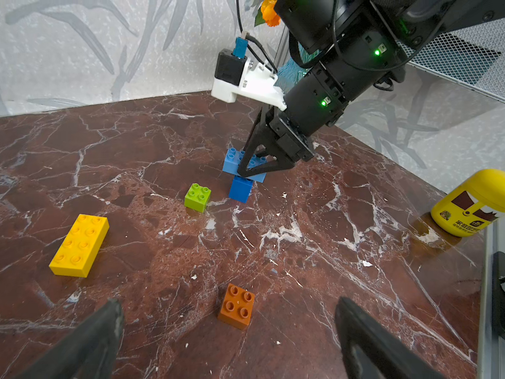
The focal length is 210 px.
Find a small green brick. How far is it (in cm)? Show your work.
Pixel: (197, 197)
Endpoints: (192, 209), (201, 186)
Size in the image = sqrt((201 - 192)^2 + (209 - 186)^2) = 25 px
True size ≈ 3.6 cm
Depth = focal length * true size / size in the image = 210 * 3.6 / 25 = 30.2 cm
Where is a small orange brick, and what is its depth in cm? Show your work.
Pixel: (236, 306)
Endpoints: (222, 302), (252, 311)
Size in the image = sqrt((252 - 222)^2 + (311 - 302)^2) = 31 px
True size ≈ 3.4 cm
Depth = focal length * true size / size in the image = 210 * 3.4 / 31 = 23.0 cm
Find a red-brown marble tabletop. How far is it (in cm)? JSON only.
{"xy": [25, 148], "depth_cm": 33.6}
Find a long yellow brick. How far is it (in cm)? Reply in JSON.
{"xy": [79, 244], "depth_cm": 23.5}
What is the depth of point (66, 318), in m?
0.205
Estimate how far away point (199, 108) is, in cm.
55.5
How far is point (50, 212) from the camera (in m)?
0.274
